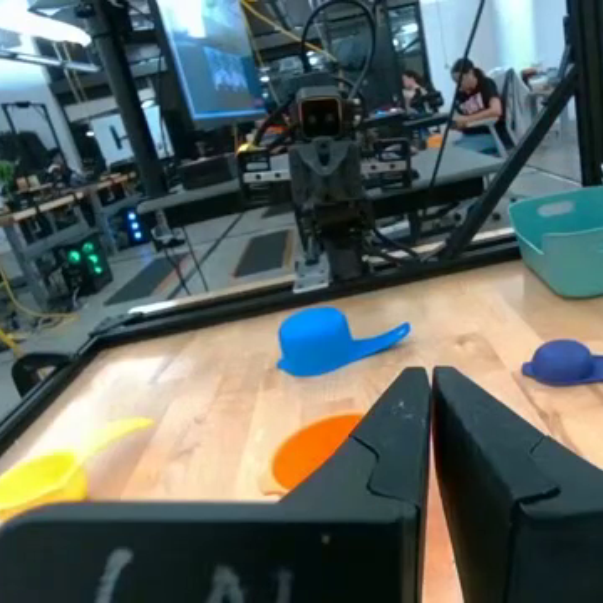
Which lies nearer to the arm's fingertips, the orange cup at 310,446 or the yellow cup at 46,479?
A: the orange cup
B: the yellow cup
A
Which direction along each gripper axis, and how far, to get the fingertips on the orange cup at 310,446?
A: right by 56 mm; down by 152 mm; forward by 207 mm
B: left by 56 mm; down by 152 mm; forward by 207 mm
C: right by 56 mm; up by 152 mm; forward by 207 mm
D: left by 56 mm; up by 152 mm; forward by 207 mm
B
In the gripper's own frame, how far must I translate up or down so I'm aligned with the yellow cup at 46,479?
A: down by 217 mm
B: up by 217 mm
A
